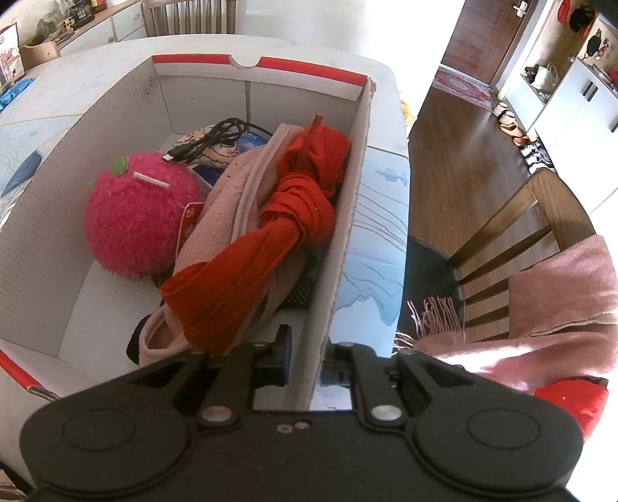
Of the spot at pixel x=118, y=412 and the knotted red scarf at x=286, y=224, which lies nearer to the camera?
The spot at pixel x=118, y=412.
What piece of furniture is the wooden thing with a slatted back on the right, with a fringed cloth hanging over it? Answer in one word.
Chair
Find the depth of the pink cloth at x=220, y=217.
Roughly 17.2 cm.
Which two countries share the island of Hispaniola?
Haiti and the Dominican Republic share the island of Hispaniola.
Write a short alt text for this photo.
Open box of soft items on a table
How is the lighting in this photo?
Bright, with some washed-out areas
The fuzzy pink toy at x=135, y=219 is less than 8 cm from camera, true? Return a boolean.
False
